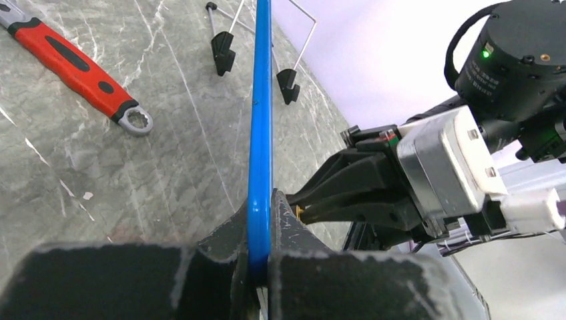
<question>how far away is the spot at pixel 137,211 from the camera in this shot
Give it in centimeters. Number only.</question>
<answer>25.5</answer>
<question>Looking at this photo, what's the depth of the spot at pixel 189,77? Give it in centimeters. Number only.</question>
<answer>38.5</answer>
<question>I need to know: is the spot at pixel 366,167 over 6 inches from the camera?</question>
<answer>yep</answer>
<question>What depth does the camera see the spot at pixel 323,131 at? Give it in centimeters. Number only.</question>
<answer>60.4</answer>
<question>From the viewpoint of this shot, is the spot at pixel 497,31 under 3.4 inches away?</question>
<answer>nope</answer>
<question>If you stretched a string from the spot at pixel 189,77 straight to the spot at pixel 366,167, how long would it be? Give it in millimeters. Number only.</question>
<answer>288</answer>
